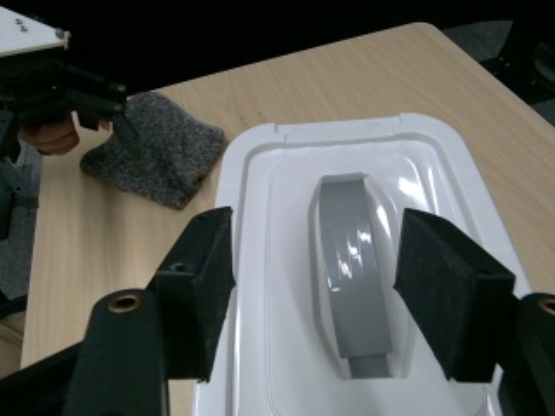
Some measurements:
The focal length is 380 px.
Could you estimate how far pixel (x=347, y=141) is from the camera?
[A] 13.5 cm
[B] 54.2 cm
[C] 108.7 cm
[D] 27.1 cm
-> [D] 27.1 cm
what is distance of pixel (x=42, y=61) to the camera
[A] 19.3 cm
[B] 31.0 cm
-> [B] 31.0 cm
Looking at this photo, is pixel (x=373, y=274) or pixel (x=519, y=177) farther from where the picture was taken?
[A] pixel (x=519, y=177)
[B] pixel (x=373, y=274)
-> [A] pixel (x=519, y=177)
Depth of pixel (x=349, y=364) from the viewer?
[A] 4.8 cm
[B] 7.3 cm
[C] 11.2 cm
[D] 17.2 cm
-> [D] 17.2 cm
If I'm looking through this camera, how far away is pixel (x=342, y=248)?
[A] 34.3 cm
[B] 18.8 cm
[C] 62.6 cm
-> [B] 18.8 cm
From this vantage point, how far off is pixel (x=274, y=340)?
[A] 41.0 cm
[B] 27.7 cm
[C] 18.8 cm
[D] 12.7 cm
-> [C] 18.8 cm
